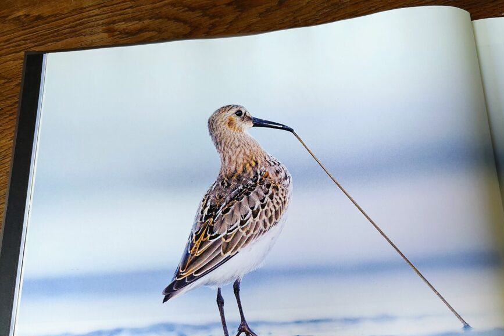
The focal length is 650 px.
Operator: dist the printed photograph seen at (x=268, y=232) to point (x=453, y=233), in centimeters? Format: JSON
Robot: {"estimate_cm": 10.6}
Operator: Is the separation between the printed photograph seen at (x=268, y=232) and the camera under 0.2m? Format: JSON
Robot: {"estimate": false}
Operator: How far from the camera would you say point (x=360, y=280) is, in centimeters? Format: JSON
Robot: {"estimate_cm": 37.1}
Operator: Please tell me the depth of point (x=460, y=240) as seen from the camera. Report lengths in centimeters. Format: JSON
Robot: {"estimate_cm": 36.9}
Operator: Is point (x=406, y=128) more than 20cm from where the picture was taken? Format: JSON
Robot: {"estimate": true}
